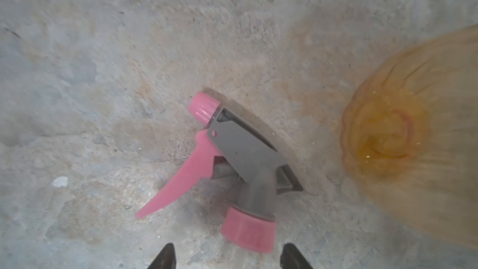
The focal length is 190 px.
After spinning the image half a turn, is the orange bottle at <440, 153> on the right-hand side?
no
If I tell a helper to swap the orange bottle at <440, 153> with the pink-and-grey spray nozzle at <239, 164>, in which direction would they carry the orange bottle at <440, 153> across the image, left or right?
left
